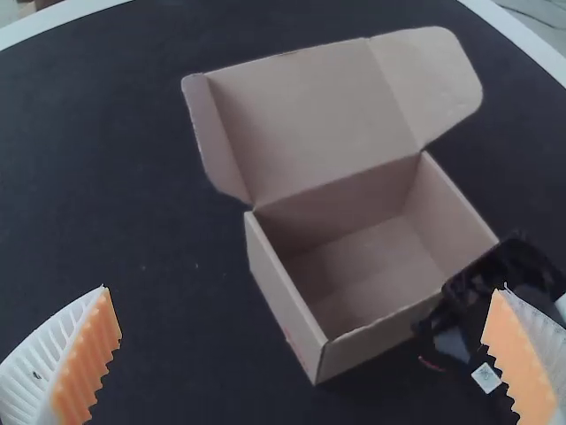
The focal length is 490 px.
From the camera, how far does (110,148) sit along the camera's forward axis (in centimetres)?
54.0

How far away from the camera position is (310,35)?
2.334ft

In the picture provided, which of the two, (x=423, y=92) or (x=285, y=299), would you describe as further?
(x=423, y=92)

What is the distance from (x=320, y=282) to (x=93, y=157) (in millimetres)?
311

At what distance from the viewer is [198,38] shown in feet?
2.286

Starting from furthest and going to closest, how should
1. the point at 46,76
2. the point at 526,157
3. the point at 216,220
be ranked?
the point at 46,76, the point at 526,157, the point at 216,220

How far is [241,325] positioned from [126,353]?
10.8cm

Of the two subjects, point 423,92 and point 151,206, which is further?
point 151,206

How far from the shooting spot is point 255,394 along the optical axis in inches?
14.79

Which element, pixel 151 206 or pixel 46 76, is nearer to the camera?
pixel 151 206

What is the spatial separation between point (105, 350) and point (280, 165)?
0.921 ft

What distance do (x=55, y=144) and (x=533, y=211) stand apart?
59.4 cm

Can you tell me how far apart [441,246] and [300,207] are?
5.56 inches

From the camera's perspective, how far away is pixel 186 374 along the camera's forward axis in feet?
1.251

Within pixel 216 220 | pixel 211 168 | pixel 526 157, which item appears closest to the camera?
pixel 211 168

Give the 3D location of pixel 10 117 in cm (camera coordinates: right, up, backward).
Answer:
(-43.5, 15.3, -57.7)

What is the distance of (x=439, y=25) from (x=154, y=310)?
67.1 cm

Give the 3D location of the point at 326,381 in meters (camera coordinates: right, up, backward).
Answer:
(0.018, -0.132, -0.387)

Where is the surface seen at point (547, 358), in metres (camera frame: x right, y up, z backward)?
(0.056, -0.032, -0.095)

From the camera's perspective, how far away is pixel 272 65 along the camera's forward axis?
1.324 ft

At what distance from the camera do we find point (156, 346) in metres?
0.394

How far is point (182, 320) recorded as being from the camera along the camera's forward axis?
412mm

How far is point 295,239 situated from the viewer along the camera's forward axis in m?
0.436
